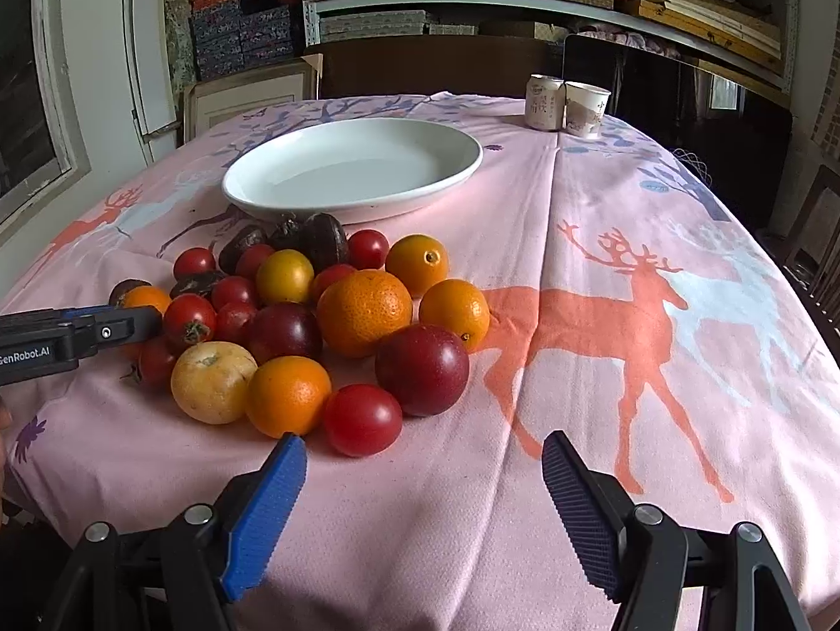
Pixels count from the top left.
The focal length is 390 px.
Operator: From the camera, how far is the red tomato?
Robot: 143 mm
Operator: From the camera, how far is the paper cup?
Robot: 480 mm
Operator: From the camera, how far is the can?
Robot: 504 mm
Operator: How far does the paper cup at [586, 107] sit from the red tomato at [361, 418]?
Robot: 578 mm
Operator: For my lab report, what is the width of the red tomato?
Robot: 32 mm
